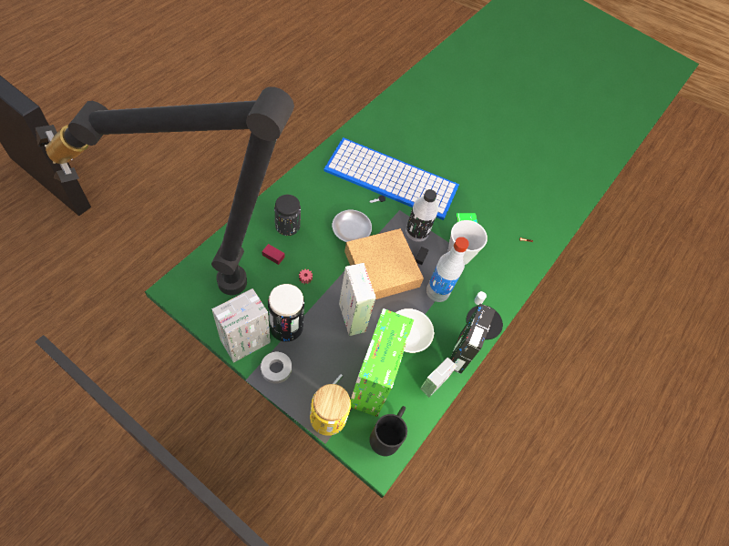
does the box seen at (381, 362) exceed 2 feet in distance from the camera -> Yes.
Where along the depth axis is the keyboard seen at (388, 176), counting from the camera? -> Roughly 5.2 feet.
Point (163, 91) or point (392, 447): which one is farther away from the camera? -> Point (163, 91).
